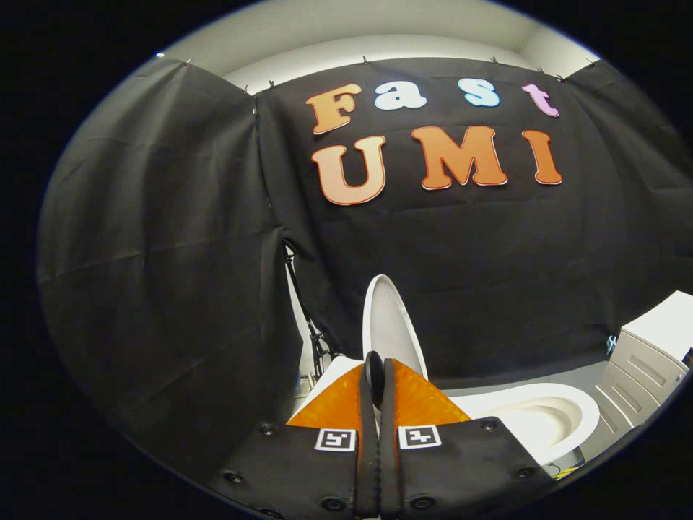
Prompt: How far away does the point at (x=408, y=248) sit from the point where this was shot? Use inches. Number only.
Response: 40.4

Prompt: Camera distance of the point at (x=238, y=334)? Use inches. Number only.
Response: 37.4

Prompt: Which is farther out, the point at (x=493, y=169) or the point at (x=465, y=314)?
Response: point at (x=465, y=314)

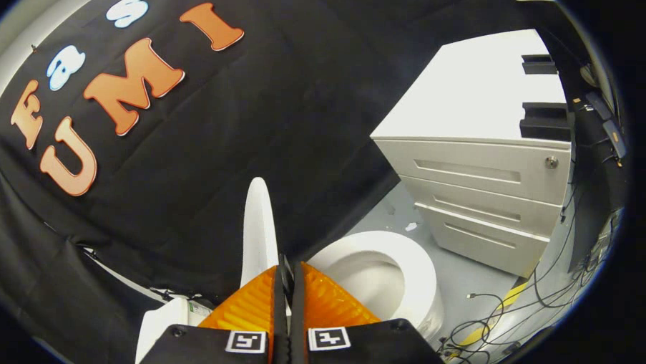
Prompt: How far away does the point at (x=214, y=190) sit from the point where this was shot? Use inches. Number only.
Response: 38.1

Prompt: Camera distance of the point at (x=207, y=6)? Use inches. Number only.
Response: 27.6

Prompt: Which is farther out, the point at (x=379, y=79) or the point at (x=309, y=2)?
Response: point at (x=379, y=79)

